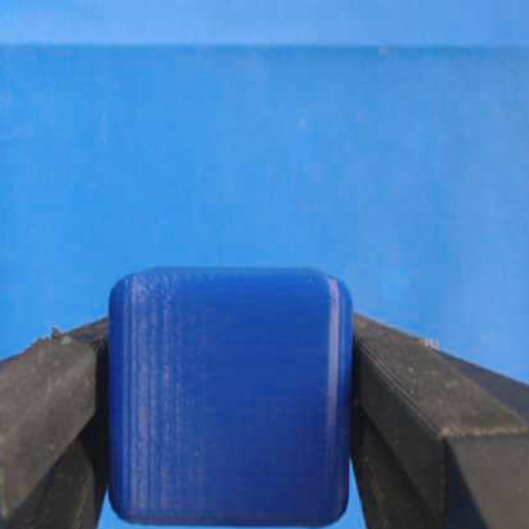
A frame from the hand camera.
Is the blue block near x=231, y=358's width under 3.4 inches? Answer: Yep.
